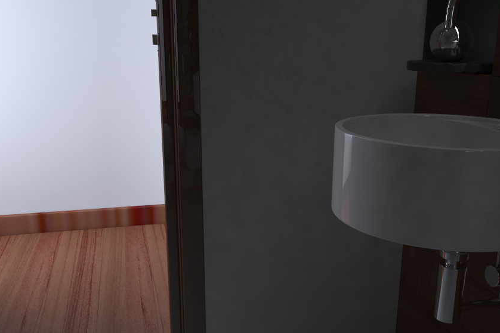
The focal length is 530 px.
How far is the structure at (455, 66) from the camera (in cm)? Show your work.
Edges: (406, 65), (492, 69)
Real size ≈ 21.3 cm
Size in pixels = √((492 - 406)² + (69 - 65)²) = 86 px
Depth = focal length · real size / size in pixels = 530 · 21.3 / 86 = 131.3 cm
